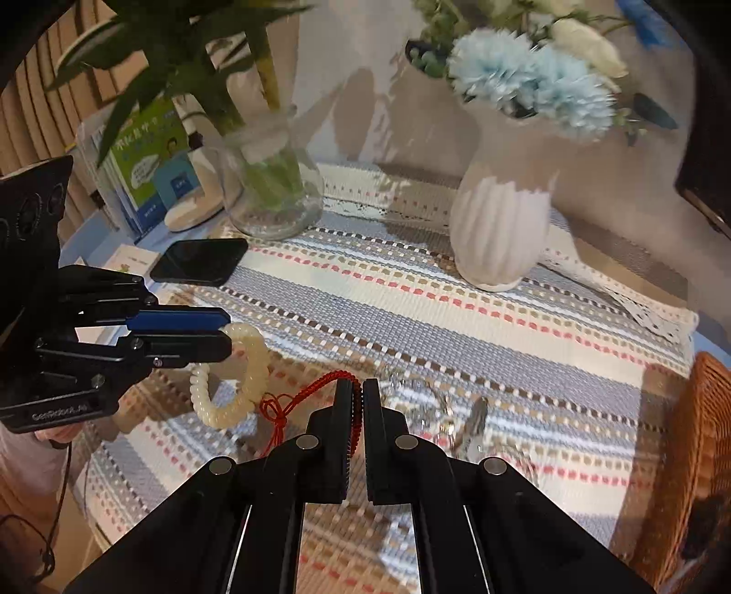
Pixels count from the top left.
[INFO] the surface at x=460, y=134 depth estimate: 10.3 inches
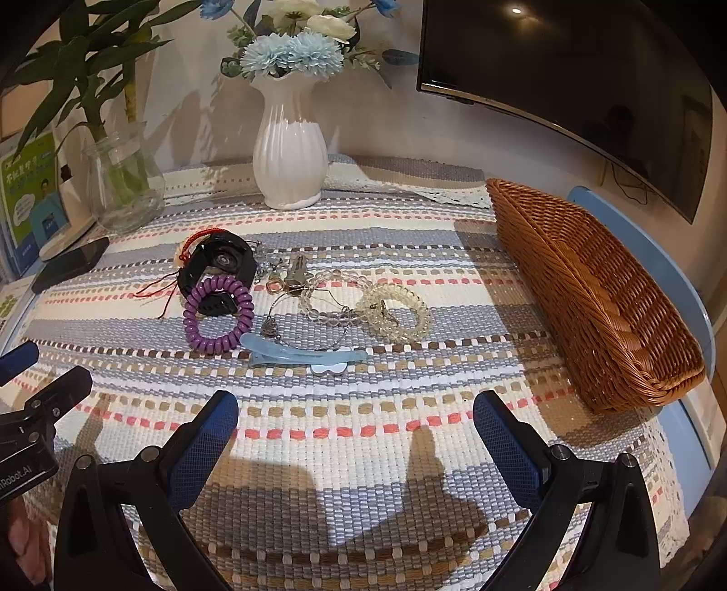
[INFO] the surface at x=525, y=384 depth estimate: 6.4 inches
